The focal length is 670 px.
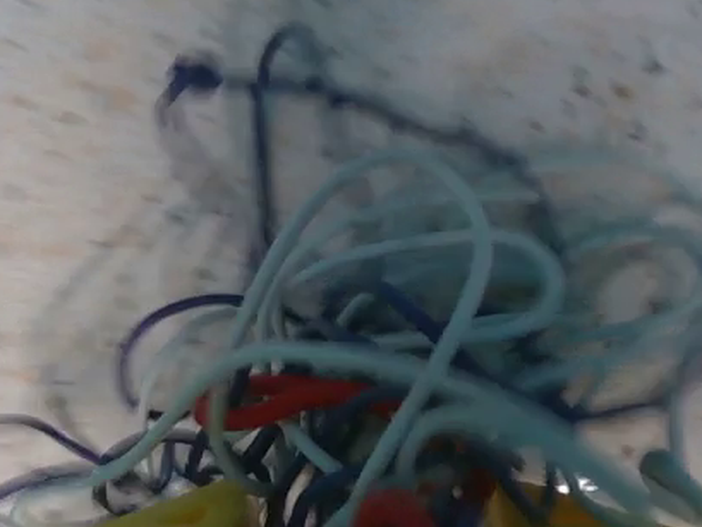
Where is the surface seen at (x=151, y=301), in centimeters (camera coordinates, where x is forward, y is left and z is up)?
(12.4, 3.7, -0.7)

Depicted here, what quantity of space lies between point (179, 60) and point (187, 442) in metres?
0.07

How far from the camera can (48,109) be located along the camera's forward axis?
12.1 cm

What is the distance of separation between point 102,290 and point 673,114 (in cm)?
10.2

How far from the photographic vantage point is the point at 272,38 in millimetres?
108

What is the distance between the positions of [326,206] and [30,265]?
2.42 inches

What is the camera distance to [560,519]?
0.08 meters

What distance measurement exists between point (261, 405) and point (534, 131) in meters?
0.06

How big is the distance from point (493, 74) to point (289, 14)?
3.4 cm

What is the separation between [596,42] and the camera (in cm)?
9.5

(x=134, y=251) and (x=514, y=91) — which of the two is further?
(x=134, y=251)

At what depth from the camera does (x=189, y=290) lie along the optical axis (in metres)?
0.12

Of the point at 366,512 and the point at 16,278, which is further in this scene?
the point at 16,278

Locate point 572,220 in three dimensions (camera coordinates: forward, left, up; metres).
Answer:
(0.101, -0.034, 0.006)

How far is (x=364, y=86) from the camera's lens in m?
0.10

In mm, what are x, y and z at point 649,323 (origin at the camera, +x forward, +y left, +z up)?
(101, -46, -9)

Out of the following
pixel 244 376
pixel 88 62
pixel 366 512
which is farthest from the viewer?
pixel 88 62

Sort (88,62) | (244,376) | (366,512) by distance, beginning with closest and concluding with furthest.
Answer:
(366,512) < (244,376) < (88,62)

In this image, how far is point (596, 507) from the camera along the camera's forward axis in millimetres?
79

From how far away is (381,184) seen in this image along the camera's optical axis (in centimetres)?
10.8

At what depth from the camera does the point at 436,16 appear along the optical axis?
0.10 meters

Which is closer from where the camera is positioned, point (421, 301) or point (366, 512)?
point (366, 512)
